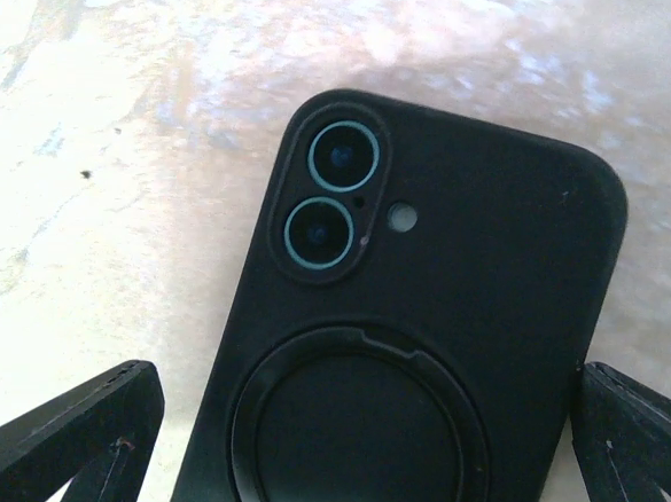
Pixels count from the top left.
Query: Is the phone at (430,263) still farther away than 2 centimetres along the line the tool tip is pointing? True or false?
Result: false
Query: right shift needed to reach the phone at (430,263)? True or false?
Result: true
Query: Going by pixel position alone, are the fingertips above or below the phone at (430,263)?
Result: below
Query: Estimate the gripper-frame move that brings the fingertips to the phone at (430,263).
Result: right 1.4 centimetres / up 2.6 centimetres / forward 0.9 centimetres
